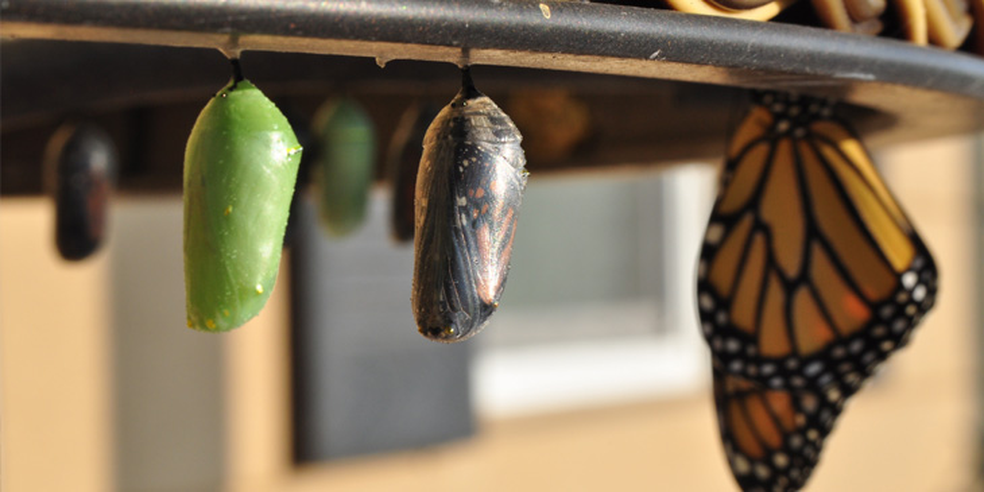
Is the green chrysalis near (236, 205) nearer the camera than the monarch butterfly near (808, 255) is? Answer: Yep.
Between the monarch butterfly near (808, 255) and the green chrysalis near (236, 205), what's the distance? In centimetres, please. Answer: 9.0 cm.
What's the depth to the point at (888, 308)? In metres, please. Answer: 0.213 m.
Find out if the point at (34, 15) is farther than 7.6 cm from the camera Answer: Yep.
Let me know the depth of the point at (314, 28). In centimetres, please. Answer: 14.6 cm.
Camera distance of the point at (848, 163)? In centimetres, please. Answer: 21.8 cm.
